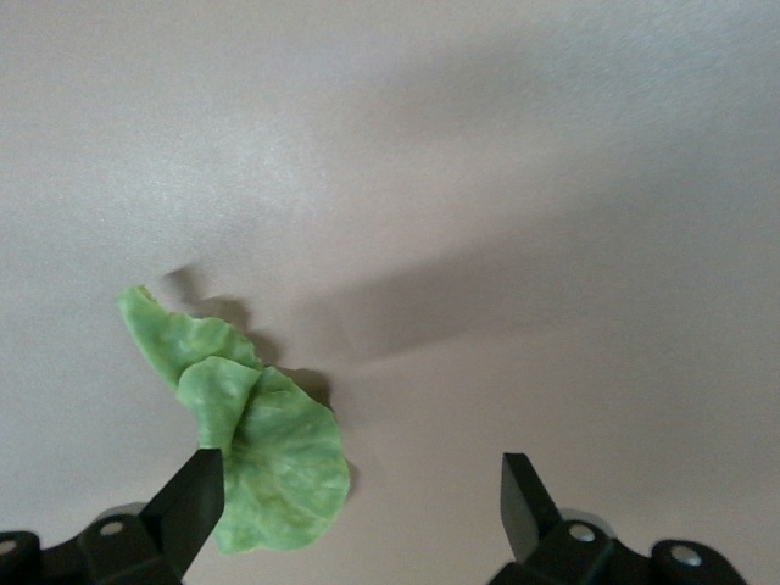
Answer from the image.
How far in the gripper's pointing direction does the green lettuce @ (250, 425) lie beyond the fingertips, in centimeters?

4.4

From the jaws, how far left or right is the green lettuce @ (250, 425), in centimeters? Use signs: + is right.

-5.3

